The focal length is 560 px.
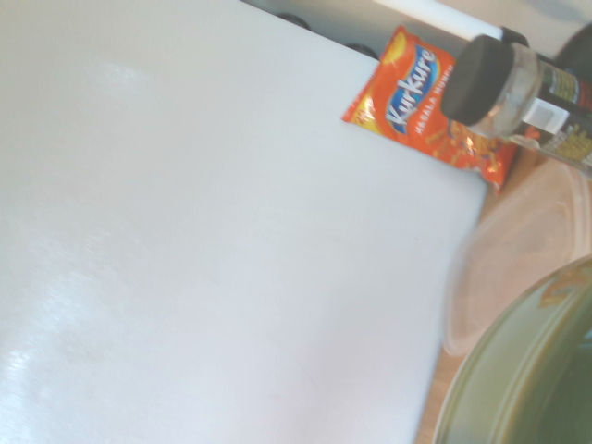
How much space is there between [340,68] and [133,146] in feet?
0.841

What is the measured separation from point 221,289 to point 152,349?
92 millimetres

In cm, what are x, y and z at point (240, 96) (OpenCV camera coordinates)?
(-6.6, -13.8, 64.1)

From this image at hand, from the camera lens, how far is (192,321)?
58.6cm

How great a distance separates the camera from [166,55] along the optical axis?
2.090 ft

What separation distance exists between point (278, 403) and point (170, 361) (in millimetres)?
121

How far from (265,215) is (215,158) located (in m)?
0.084

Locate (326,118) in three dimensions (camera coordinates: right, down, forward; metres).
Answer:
(0.034, -0.115, 0.655)

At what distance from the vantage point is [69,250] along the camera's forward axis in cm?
58.1

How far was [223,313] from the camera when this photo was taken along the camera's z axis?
1.947 feet

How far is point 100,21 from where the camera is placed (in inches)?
24.85

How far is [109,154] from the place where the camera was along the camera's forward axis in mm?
605

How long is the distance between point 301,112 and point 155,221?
0.207 metres

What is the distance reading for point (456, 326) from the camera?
1.981 feet

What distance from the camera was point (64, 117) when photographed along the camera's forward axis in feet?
1.990

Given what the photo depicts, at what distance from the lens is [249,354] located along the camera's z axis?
592mm

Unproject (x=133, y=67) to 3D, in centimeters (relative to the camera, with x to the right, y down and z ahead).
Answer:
(-18.3, -16.7, 62.9)

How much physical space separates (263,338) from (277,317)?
0.026 meters
